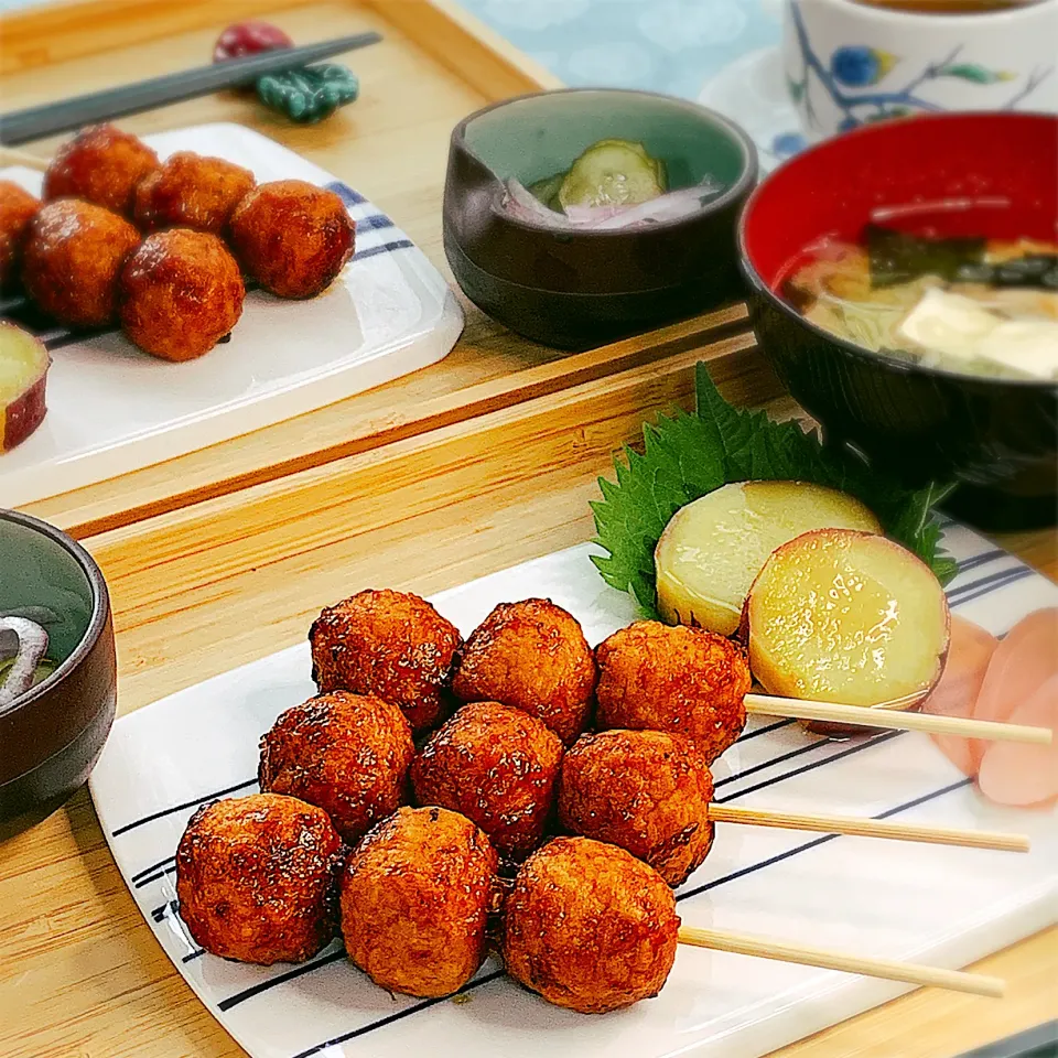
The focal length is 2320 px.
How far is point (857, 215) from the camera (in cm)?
63.5
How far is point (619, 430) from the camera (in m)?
0.608
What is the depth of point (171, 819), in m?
0.490
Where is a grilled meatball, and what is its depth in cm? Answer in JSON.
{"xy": [419, 900], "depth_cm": 43.8}
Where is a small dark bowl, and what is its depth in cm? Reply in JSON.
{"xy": [593, 260], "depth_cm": 60.7}
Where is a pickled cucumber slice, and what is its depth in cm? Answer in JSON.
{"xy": [613, 176], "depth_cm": 64.3}
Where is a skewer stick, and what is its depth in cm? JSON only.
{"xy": [842, 961], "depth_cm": 44.6}
